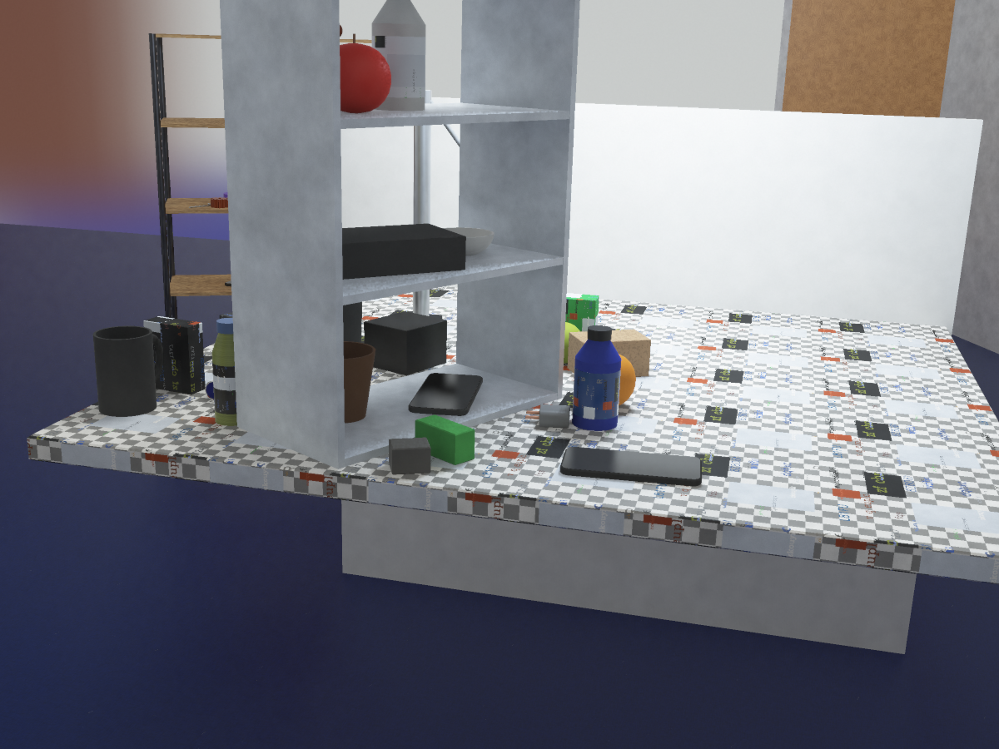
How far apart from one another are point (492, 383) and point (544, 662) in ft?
2.53

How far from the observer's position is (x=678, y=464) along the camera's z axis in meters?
1.26

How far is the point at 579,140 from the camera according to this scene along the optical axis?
2047 millimetres

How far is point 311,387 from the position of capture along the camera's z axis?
4.087 ft

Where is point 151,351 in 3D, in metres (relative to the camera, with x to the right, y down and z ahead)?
(-0.436, -0.029, 1.402)

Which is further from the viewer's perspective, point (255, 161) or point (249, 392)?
point (249, 392)

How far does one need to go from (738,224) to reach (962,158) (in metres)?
0.39

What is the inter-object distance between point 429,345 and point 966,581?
1496mm

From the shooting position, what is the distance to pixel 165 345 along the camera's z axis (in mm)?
1478

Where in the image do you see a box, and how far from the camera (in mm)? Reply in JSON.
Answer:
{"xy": [179, 354], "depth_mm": 1472}

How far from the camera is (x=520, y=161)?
1.47 m

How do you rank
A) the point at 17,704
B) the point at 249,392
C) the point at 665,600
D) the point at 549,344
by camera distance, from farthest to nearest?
the point at 665,600 → the point at 17,704 → the point at 549,344 → the point at 249,392

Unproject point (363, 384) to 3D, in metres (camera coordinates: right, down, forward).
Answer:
(-0.165, 0.012, 1.354)

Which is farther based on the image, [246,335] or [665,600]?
[665,600]

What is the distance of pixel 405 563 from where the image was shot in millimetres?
2378

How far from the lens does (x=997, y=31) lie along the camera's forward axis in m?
4.31

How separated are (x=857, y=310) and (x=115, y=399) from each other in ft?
4.23

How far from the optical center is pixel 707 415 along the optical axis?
57.42 inches
